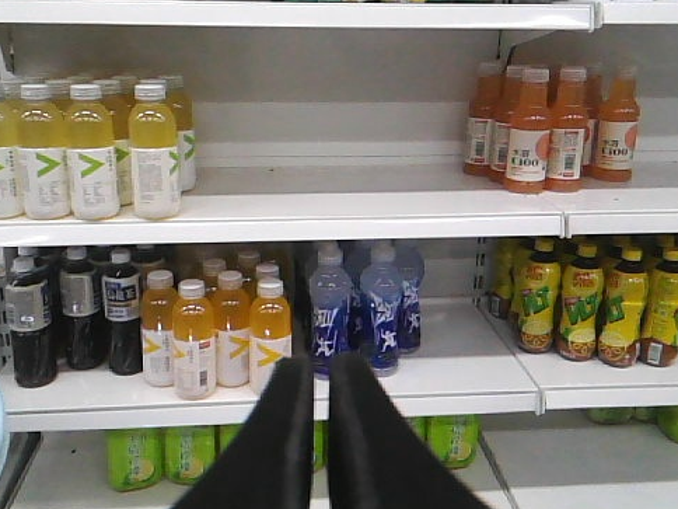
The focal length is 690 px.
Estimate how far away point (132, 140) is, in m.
0.95
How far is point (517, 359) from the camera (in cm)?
121.2
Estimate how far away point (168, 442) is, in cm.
122.4
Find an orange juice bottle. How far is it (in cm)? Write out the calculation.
Pixel: (618, 115)
Edges: (610, 179), (627, 67)
Span in pixels = sqrt((627 - 610)**2 + (179 - 67)**2) = 113 px
Real span ~ 19.2 cm
Distance from the camera = focal length * real span / span in pixels = 690 * 19.2 / 113 = 117.2 cm
